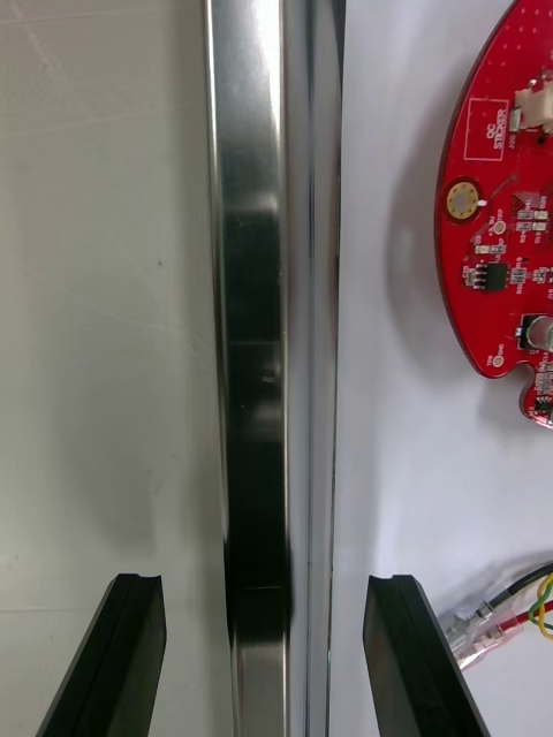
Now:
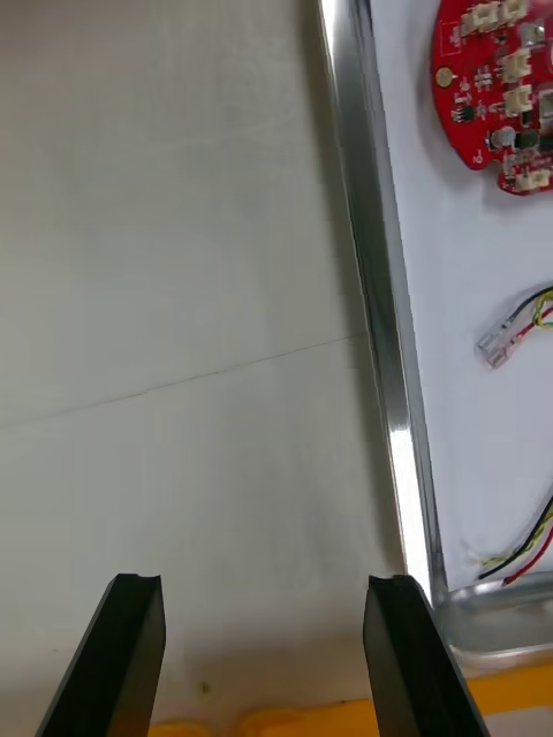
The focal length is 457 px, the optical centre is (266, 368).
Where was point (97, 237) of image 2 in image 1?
out of view
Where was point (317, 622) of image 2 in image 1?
out of view
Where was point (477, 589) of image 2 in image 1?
out of view
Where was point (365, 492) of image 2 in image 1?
out of view
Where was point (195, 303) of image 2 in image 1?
out of view
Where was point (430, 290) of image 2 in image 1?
out of view
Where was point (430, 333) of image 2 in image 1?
out of view
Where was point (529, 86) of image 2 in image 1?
out of view
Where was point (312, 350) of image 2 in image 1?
out of view
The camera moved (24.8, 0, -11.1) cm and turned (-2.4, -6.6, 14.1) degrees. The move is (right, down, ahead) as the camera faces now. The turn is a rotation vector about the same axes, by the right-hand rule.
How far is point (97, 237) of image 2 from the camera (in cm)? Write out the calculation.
Match in image 1: out of view, so can't triangulate
Depth ≈ 19.2 cm
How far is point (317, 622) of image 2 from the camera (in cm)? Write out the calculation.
Match in image 1: out of view, so can't triangulate
Depth ≈ 25.4 cm
